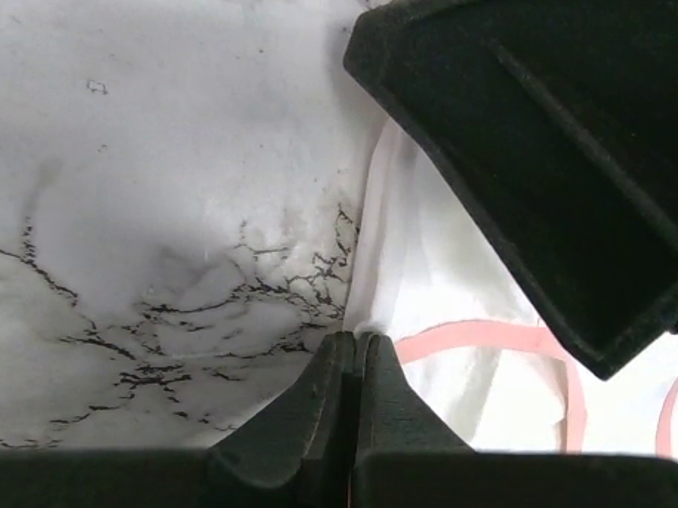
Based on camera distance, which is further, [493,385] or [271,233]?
[493,385]

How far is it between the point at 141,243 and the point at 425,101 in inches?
2.48

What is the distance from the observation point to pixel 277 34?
0.123m

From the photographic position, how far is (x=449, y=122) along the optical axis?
0.107 metres

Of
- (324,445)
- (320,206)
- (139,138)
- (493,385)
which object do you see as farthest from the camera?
(493,385)

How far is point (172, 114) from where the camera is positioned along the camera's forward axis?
0.116m

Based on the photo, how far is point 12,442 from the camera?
0.385 feet

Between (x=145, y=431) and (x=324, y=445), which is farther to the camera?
(x=145, y=431)

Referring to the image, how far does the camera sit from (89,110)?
109 mm

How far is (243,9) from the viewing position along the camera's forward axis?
0.118 metres

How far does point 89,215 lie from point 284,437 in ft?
0.199

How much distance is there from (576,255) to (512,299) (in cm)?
9.1

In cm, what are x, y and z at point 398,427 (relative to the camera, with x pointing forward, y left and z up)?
(8.4, -0.9, -2.6)

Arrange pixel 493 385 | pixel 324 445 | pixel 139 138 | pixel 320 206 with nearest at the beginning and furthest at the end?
pixel 324 445, pixel 139 138, pixel 320 206, pixel 493 385

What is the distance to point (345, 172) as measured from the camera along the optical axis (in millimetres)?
140

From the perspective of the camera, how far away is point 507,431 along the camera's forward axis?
7.89 inches

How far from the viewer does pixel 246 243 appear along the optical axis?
132mm

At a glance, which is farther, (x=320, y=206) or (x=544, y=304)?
(x=320, y=206)

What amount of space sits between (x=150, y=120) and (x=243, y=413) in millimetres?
72

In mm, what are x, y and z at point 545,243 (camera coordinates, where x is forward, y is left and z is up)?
(95, -35, 2)

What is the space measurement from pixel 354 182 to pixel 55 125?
65 mm

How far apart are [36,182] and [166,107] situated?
0.027 meters

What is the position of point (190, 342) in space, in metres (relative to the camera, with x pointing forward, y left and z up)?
(0.131, 0.033, -0.020)
